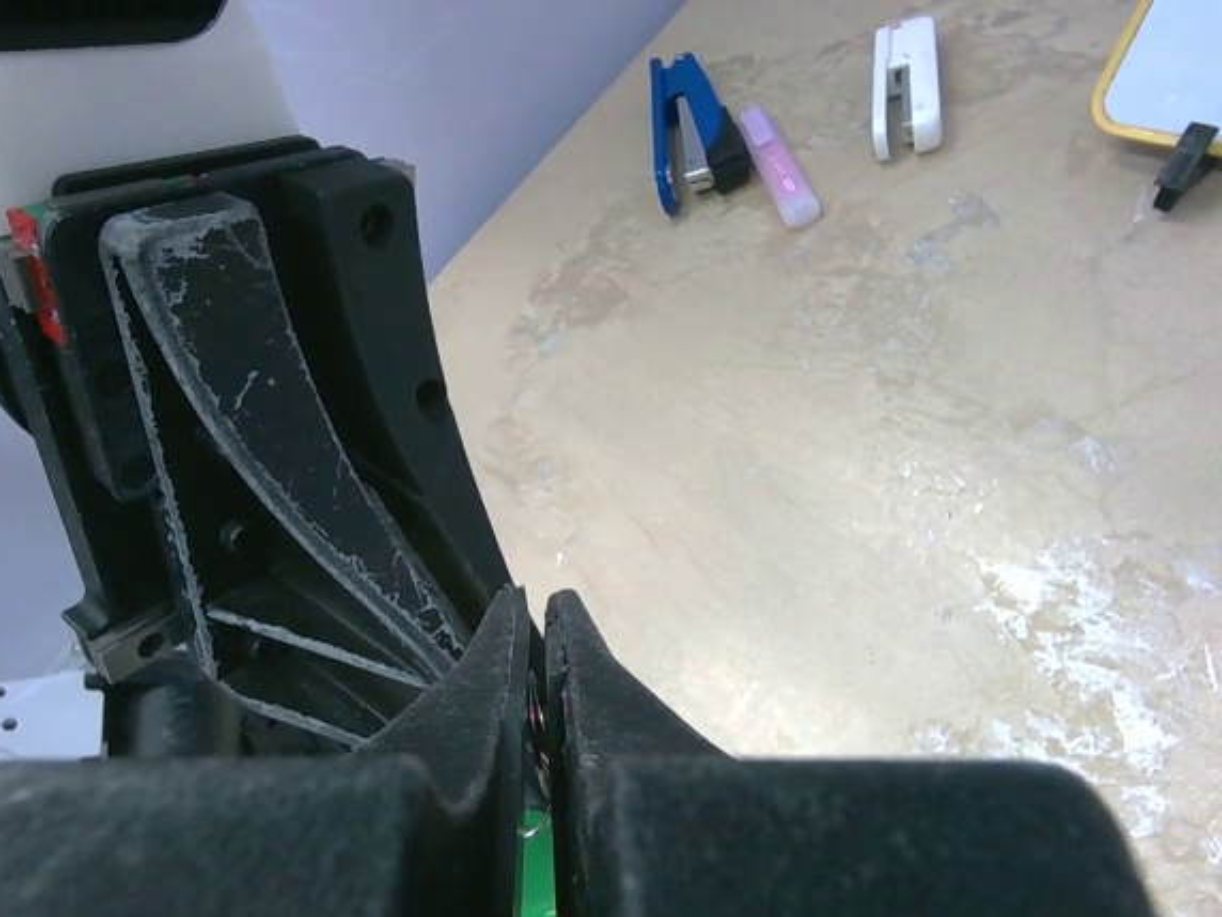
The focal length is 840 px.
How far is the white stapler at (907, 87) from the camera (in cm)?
49.9
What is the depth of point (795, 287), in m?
0.53
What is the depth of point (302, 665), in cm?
17.5
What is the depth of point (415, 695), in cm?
15.9
